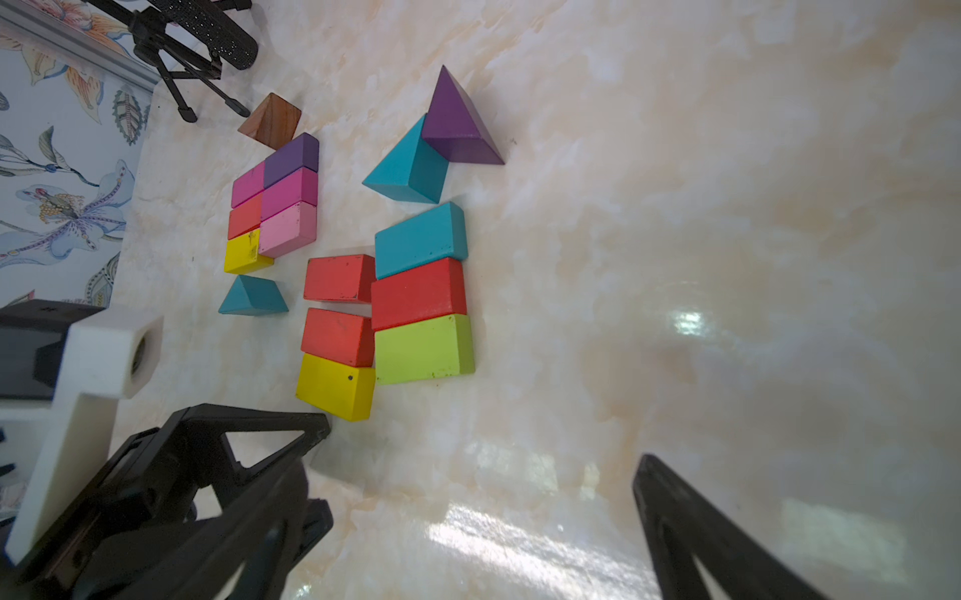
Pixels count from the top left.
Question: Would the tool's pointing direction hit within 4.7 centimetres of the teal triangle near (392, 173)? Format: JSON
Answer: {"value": false}

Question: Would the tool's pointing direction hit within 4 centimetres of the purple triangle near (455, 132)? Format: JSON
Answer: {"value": false}

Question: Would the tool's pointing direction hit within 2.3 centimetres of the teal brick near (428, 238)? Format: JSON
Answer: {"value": false}

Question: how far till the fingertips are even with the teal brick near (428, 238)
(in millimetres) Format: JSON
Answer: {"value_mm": 124}

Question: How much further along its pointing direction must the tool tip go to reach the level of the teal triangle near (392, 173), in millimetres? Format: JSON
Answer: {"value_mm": 142}

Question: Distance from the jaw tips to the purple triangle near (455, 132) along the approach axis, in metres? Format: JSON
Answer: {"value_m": 0.132}

